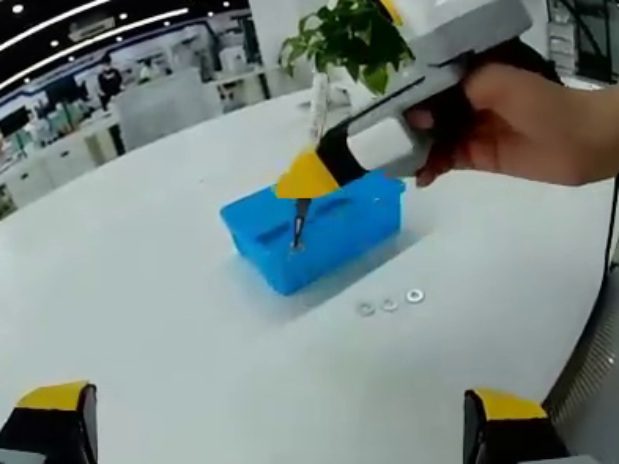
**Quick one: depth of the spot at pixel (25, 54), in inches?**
119.0 in

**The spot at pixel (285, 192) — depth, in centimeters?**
20.2 cm

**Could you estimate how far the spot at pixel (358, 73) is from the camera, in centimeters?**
67.7 cm

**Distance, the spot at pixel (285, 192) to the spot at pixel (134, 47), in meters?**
5.106 m

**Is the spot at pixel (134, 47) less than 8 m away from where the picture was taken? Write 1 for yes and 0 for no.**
1

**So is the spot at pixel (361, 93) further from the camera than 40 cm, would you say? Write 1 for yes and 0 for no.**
1

